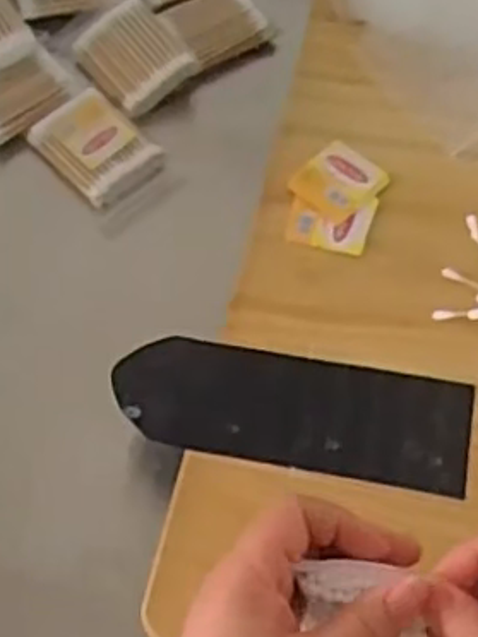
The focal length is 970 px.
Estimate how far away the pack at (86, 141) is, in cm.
62.7
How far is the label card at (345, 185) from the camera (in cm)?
55.7
